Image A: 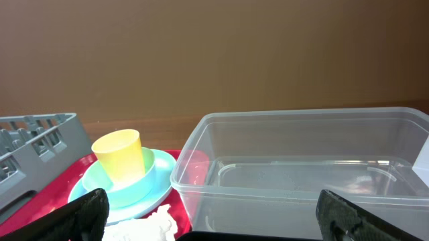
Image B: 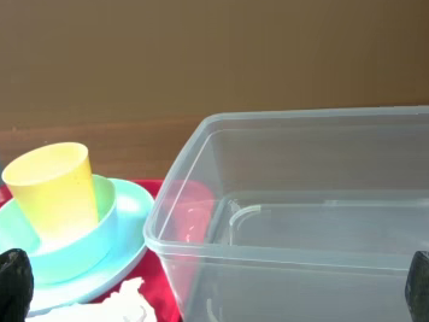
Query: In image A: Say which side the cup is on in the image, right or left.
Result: left
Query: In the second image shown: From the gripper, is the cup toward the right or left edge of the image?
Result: left
